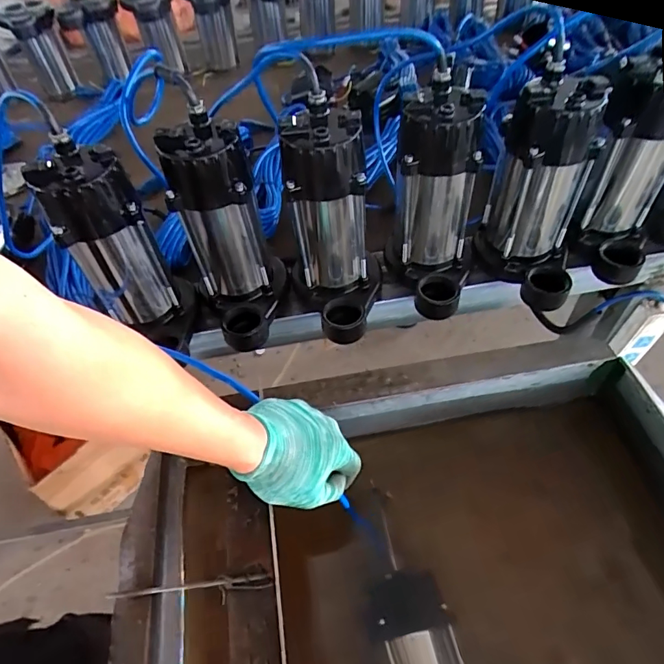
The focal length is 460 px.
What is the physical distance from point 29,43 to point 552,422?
55.83 inches

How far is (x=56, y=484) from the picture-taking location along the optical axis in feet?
3.683

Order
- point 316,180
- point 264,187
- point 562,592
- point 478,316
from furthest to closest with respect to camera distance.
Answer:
point 478,316
point 264,187
point 562,592
point 316,180

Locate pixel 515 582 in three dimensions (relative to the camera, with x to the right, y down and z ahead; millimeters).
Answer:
(220, 301, 557)

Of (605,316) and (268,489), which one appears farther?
(605,316)

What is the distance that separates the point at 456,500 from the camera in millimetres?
614

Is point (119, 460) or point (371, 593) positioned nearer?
point (371, 593)

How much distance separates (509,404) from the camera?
618mm

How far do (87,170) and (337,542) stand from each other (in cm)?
51.6

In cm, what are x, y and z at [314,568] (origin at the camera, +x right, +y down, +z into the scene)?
(-2.2, 28.8, 56.6)

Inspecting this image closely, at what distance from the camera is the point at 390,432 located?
0.623 m

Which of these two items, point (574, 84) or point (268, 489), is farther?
point (574, 84)

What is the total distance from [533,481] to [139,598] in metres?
0.477

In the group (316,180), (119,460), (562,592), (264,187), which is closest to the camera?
(316,180)

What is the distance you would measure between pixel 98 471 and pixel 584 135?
128.1cm

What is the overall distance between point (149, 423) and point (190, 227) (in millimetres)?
300

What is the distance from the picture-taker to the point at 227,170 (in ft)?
1.649

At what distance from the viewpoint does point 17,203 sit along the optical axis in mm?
915

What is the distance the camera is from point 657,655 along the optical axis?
0.484m

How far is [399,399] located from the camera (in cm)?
56.2

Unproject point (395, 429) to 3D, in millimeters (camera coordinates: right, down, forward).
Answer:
(85, 130, 617)

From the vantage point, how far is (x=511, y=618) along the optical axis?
537 millimetres

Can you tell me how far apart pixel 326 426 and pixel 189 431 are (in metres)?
0.156
